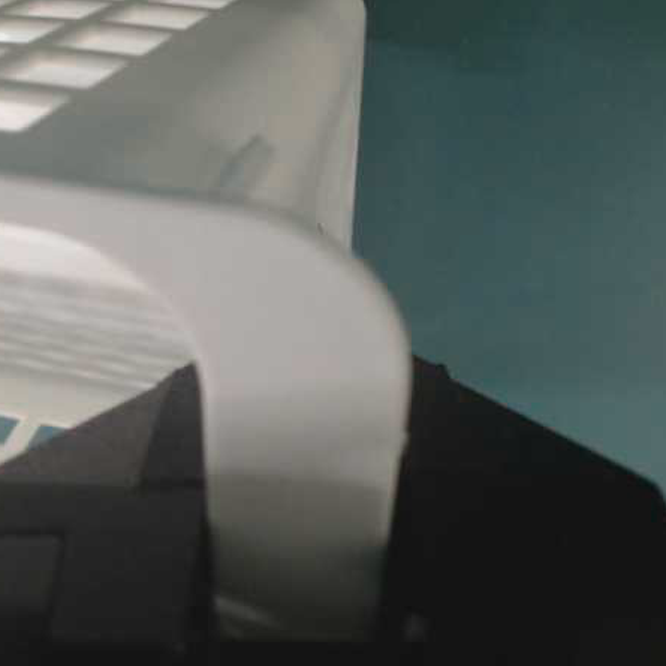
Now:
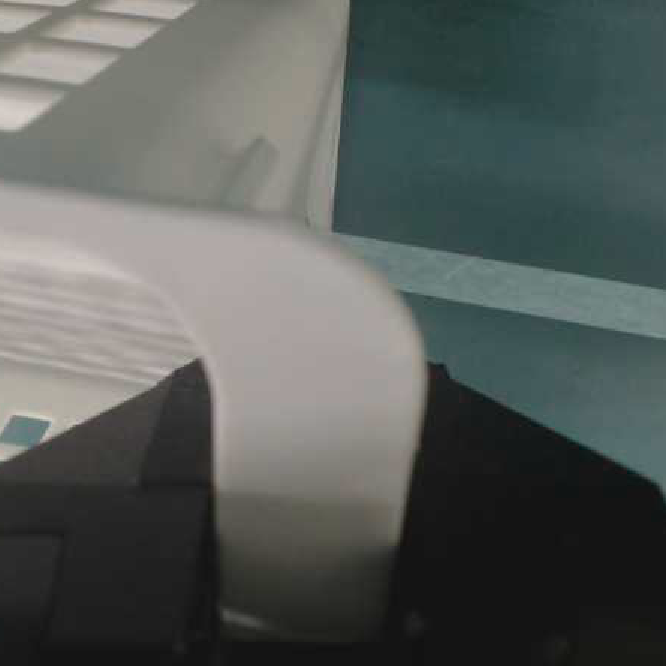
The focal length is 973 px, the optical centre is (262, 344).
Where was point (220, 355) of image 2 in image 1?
moved
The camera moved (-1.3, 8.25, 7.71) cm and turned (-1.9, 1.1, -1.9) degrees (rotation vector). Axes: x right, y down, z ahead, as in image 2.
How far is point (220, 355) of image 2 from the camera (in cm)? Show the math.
Same point in image 1: it moved, so can't triangulate
Depth ≈ 8.5 cm
